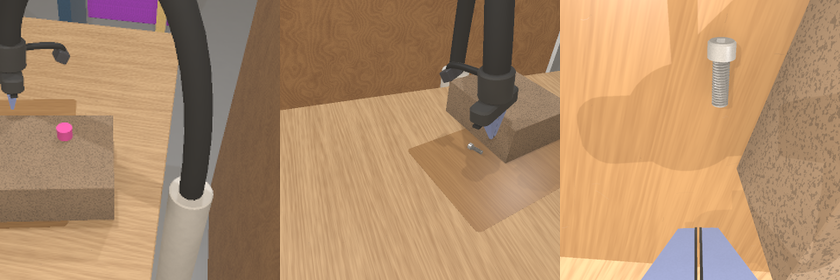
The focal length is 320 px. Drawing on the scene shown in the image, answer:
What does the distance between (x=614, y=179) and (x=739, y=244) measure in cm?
12.4

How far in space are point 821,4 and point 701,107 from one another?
8.7 cm

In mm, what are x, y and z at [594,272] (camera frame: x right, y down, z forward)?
(-90, 112, 275)

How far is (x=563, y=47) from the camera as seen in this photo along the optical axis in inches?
6.75

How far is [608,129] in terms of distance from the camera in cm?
20.1

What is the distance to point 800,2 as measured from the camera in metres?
0.171

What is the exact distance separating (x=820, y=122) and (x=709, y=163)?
0.098m

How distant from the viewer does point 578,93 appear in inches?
7.34

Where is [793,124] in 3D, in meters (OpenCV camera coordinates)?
(0.048, -0.008, 0.164)

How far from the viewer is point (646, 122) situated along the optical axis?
0.201 metres

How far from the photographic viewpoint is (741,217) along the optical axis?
25.8 cm

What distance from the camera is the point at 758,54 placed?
18.5 centimetres

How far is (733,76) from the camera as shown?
0.191 meters

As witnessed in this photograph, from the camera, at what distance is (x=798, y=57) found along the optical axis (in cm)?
17.1

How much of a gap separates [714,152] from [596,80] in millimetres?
89

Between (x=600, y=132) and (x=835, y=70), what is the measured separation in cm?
13.9

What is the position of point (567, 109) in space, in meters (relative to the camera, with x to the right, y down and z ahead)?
(-0.078, -0.018, 0.191)
